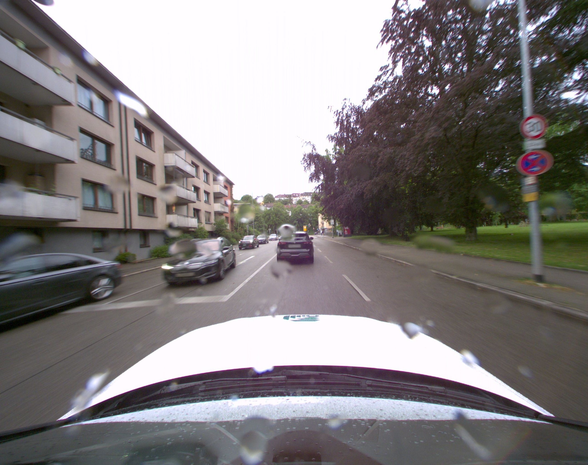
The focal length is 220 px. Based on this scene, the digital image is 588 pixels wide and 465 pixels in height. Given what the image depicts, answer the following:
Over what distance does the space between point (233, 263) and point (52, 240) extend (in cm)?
886

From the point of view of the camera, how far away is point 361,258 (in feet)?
39.6

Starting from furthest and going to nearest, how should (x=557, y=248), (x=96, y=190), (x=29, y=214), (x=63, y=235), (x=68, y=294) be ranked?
(x=96, y=190)
(x=63, y=235)
(x=557, y=248)
(x=29, y=214)
(x=68, y=294)

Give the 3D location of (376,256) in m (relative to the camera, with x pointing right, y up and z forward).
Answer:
(4.61, -1.48, 12.95)

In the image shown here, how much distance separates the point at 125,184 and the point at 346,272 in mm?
15988

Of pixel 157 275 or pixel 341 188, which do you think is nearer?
pixel 157 275

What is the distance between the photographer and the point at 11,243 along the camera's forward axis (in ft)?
29.7

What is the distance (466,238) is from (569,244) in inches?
207

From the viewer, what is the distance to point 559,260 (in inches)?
279

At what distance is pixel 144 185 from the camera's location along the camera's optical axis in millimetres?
17063

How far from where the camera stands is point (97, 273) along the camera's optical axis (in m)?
5.93

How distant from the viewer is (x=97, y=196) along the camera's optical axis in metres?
13.1

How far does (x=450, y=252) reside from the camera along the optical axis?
11415mm

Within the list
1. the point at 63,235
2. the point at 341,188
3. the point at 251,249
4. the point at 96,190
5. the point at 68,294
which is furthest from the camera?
the point at 341,188

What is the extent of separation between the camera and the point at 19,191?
991 centimetres

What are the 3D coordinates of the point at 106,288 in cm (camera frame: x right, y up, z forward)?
(-541, -160, 622)

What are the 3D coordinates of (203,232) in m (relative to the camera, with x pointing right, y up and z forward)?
(-10.83, -0.10, 25.24)

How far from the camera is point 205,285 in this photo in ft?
22.4

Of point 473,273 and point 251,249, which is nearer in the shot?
point 473,273

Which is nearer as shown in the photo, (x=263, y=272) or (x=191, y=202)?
(x=263, y=272)

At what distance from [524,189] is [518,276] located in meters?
8.76

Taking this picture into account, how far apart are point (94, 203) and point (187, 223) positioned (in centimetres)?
895

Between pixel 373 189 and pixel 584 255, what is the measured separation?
1297cm
